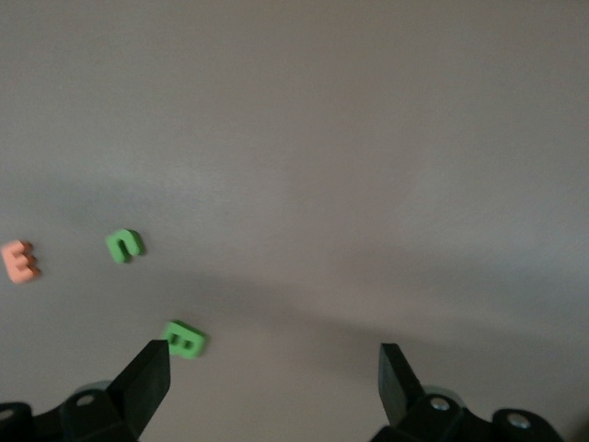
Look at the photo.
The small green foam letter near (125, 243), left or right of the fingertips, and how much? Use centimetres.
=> 13.2 centimetres to the left to line up with the small green foam letter near (125, 243).
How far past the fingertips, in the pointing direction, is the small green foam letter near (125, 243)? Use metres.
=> About 0.132 metres.
